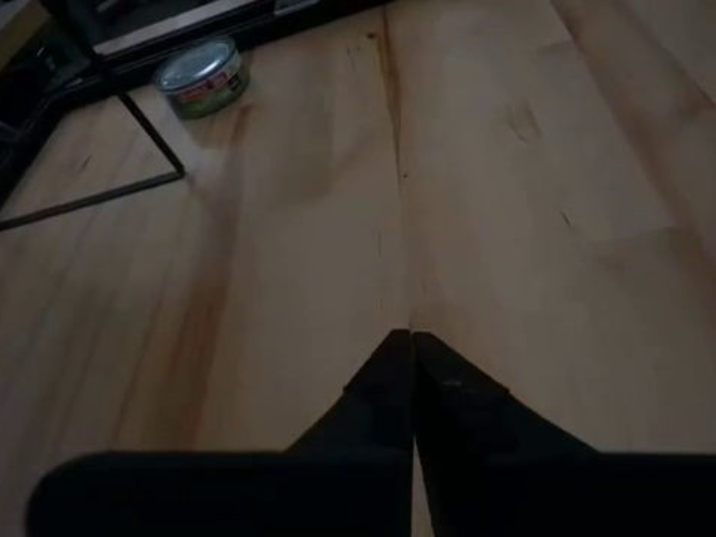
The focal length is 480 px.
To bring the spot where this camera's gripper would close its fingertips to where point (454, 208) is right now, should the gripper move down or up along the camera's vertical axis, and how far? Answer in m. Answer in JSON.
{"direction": "up", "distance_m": 0.055}

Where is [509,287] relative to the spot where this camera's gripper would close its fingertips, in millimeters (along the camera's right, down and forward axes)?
(60, -11, 125)

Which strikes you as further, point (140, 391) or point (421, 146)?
point (421, 146)

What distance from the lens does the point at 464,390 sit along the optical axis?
7.5 centimetres

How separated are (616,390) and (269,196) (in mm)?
248

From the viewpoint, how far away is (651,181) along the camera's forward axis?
0.805 ft

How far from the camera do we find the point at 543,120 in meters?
0.301

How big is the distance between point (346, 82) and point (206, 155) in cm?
13.3

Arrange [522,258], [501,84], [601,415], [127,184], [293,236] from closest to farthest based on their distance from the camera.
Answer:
[601,415] < [522,258] < [293,236] < [501,84] < [127,184]

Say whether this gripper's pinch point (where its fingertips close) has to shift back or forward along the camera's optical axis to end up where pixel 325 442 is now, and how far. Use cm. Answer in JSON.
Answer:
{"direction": "back", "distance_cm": 4.9}

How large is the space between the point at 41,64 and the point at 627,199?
65.6 centimetres

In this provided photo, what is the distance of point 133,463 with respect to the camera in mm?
35

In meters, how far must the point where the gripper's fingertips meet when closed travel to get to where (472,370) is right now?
0.026

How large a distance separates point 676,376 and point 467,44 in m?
0.304

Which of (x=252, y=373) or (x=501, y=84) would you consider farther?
(x=501, y=84)

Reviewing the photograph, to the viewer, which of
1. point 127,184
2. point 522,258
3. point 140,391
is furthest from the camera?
point 127,184

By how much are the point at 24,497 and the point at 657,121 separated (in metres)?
0.398

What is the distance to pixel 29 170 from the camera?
19.83 inches

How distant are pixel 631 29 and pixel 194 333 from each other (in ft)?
1.170

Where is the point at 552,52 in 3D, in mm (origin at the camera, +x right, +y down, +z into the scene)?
(140, -155, 342)

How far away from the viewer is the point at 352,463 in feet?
0.114

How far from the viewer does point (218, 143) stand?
1.356ft

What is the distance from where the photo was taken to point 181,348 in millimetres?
279

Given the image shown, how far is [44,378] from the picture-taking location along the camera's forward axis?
301 millimetres

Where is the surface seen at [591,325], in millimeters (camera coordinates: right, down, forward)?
(103, 25, 208)

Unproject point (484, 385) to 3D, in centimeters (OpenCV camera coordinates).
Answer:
(2.0, 1.9, 7.7)
